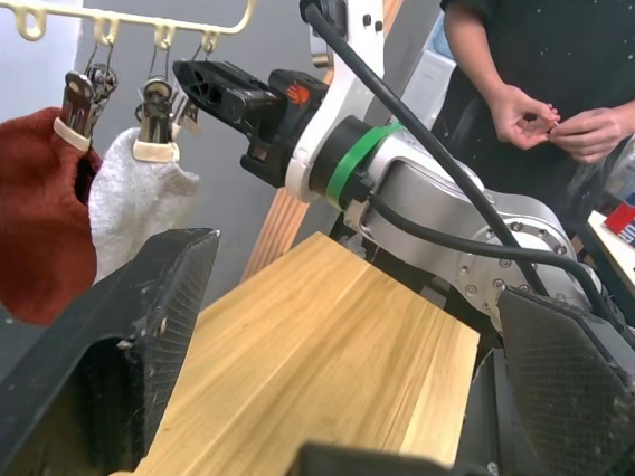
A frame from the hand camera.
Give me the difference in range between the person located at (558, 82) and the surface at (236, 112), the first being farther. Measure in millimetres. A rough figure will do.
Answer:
Approximately 597 mm
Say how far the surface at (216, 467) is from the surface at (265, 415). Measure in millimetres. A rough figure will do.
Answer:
Approximately 66 mm
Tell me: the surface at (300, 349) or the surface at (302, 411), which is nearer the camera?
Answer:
The surface at (302, 411)
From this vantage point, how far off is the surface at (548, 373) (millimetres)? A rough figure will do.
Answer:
Approximately 79 mm
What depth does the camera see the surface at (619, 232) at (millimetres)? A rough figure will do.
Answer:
Approximately 1025 mm
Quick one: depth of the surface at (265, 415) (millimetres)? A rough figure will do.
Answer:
Approximately 385 mm
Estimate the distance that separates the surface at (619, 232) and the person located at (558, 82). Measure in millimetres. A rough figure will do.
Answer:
Approximately 451 mm
